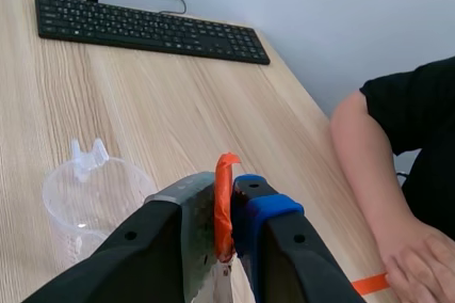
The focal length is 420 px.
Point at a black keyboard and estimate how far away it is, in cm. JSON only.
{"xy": [65, 19], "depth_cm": 67.4}
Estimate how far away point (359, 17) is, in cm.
85.7
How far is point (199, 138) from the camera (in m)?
0.61
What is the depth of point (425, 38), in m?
0.84
